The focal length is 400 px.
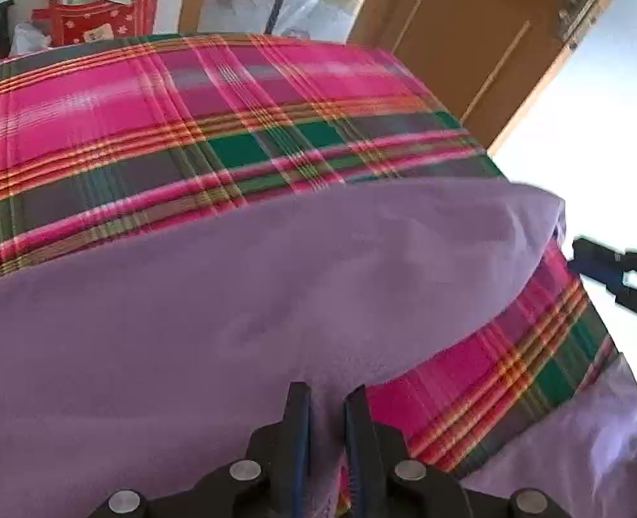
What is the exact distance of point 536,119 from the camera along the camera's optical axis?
116.2 cm

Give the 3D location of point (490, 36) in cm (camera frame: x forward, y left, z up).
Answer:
(94.7, -49.9, 66.7)

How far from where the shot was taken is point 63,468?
0.123 m

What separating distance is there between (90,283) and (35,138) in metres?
0.151

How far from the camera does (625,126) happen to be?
879 millimetres

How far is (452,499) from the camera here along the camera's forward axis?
0.063 m

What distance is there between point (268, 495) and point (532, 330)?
0.269 meters

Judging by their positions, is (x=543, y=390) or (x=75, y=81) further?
(x=75, y=81)

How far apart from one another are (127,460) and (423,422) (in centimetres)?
15.5

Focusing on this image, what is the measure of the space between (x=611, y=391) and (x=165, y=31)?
4.617 feet

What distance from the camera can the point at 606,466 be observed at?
0.209 m

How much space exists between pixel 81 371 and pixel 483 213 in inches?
11.69

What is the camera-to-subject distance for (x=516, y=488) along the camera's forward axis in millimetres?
181

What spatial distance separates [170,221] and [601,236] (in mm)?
1285

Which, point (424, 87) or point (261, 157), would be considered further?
point (424, 87)

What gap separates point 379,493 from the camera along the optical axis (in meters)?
0.071

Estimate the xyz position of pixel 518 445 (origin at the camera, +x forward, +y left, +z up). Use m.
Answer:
(0.201, -0.124, -0.114)

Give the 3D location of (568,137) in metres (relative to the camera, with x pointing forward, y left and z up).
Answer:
(1.067, -0.822, 0.419)

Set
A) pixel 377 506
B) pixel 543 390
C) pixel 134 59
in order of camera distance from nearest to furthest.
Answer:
pixel 377 506 → pixel 543 390 → pixel 134 59

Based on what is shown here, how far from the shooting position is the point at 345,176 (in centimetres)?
29.9

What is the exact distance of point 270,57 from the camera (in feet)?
1.252

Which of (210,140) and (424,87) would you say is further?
(424,87)

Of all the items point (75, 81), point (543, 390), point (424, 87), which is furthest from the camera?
point (424, 87)
